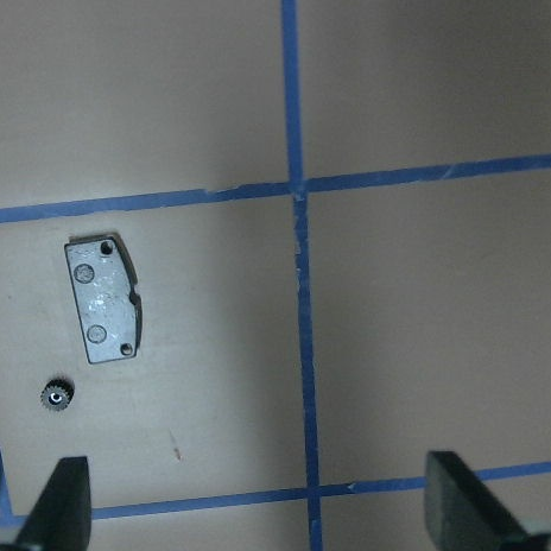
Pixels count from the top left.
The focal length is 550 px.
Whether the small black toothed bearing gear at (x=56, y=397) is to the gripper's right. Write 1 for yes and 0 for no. 0
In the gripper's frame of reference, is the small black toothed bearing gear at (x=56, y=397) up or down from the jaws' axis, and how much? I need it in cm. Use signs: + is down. 6.4
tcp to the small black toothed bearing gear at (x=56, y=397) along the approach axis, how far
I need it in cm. 23.7
